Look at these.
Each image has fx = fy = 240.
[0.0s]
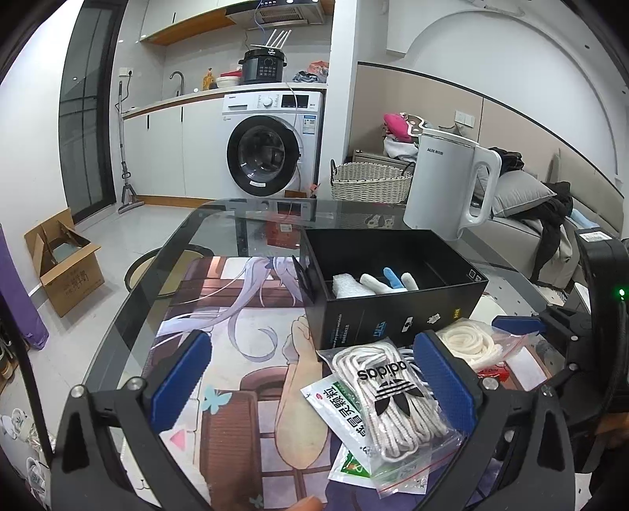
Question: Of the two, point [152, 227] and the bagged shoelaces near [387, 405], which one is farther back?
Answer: Point [152, 227].

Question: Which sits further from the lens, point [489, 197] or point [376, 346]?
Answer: Point [489, 197] is further away.

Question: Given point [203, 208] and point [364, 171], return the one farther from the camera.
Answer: Point [364, 171] lies farther out.

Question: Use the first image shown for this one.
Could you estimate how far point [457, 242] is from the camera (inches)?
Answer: 18.5in from the camera.

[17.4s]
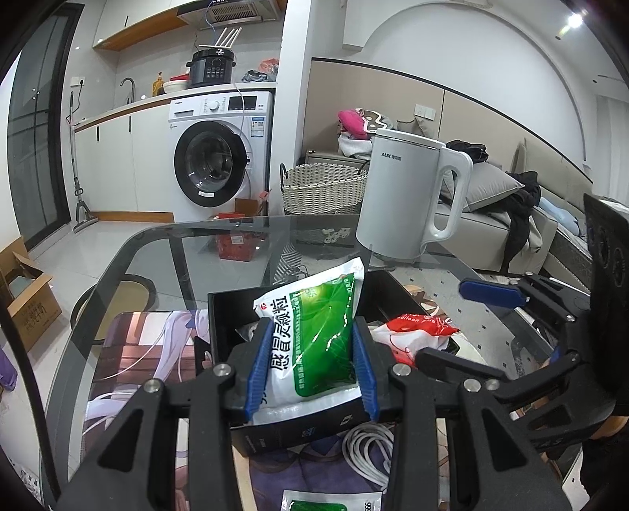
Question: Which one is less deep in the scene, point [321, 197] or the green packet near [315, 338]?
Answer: The green packet near [315, 338].

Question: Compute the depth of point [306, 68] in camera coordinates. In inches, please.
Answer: Estimated at 42.6in.

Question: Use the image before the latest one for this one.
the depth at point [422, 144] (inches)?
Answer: The depth is 16.6in.

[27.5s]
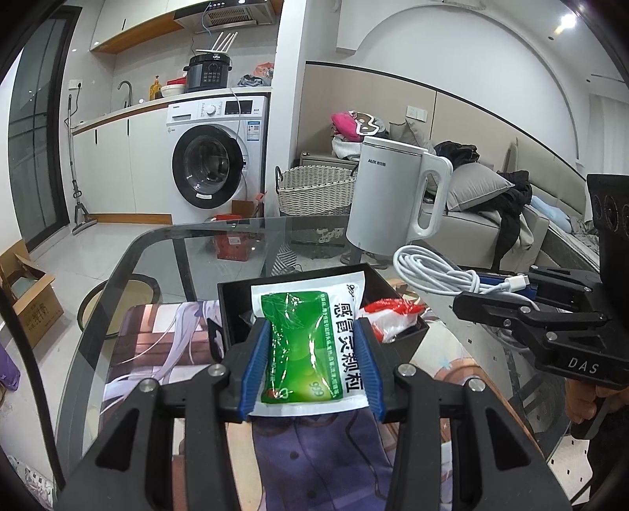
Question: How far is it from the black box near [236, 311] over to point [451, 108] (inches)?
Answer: I'd say 83.6in.

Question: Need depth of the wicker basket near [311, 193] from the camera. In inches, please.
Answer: The camera is 41.0in from the wicker basket near [311, 193].

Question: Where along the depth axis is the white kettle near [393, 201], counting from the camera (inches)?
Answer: I'd estimate 16.6in.

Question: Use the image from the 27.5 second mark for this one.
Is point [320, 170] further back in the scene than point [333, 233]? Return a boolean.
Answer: True

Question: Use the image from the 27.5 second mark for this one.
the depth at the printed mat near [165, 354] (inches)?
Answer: 8.7in, roughly.

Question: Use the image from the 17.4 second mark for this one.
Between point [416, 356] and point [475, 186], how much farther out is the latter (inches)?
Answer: by 38.6in

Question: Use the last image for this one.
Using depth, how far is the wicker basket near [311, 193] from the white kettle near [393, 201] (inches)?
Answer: Somewhere around 26.3in.

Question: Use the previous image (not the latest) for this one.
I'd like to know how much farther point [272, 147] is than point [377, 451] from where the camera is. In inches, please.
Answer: Approximately 40.3in.

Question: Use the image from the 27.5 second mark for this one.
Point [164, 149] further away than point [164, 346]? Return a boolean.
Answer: True

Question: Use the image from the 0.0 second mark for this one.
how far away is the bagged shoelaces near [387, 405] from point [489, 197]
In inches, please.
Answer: The distance is about 17.5in.

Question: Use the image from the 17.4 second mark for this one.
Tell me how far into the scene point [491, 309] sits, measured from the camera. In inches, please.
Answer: The camera is 12.5in from point [491, 309].

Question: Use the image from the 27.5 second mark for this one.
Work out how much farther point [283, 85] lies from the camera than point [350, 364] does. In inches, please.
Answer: The gap is 35.7in.

